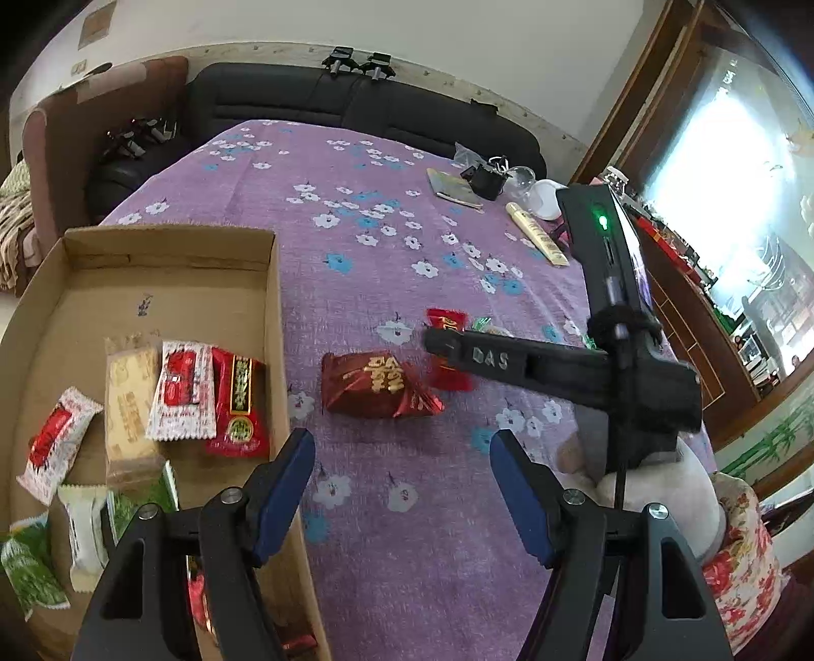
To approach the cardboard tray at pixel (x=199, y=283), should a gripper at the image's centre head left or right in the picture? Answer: Left.
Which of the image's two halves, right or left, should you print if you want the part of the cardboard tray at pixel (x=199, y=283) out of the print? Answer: Right.
